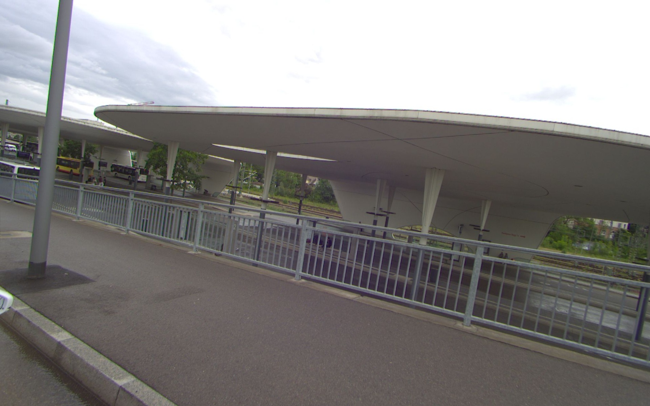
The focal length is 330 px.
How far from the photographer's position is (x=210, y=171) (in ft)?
222

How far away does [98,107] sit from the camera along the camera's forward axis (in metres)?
19.9

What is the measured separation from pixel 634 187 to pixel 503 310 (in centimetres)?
1078

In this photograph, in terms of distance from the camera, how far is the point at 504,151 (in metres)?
10.1

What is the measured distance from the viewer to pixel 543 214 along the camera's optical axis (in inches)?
1483

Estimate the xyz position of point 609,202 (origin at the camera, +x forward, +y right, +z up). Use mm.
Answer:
(16004, 13541, 426)

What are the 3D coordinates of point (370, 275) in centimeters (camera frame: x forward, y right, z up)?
(2347, 313, -431)

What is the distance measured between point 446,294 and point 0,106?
134 feet

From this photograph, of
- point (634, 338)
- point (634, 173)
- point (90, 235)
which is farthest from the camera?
point (634, 338)

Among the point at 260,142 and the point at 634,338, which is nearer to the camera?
the point at 260,142

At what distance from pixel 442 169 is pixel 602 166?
205 inches

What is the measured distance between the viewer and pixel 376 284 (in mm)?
21634

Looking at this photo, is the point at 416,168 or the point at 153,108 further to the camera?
the point at 153,108

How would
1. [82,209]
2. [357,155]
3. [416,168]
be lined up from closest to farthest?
[82,209] → [357,155] → [416,168]

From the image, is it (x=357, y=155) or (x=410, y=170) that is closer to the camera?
(x=357, y=155)

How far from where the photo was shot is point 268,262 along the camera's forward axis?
74.2 feet

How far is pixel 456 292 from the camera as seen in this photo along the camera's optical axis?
21.9m

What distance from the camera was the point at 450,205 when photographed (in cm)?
4315

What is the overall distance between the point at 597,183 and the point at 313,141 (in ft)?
33.1

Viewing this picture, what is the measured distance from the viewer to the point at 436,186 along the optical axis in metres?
14.1

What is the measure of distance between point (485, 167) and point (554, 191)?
19.7 ft

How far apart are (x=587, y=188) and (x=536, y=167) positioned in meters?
3.47

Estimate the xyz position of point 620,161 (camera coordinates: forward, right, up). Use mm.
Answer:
(9371, 8244, 1369)
